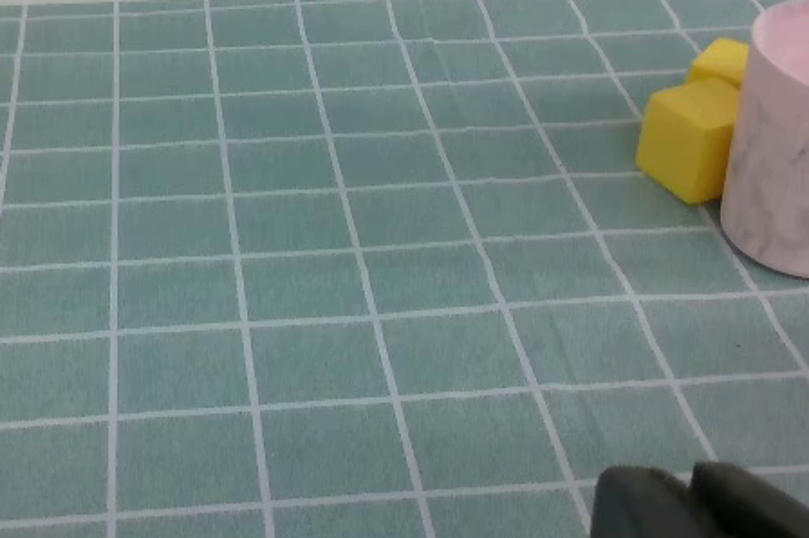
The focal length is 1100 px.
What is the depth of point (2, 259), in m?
0.44
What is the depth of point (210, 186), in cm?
48.2
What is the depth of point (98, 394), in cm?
38.3
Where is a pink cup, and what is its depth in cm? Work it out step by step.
Position in the image: (795, 139)
Endpoints: (777, 4), (777, 269)
Span in pixels = 269 - 4 = 265 px
Actual span ≈ 10.0 cm
Distance from the camera = focal length * actual span / span in pixels = 1100 * 10.0 / 265 = 41.5 cm
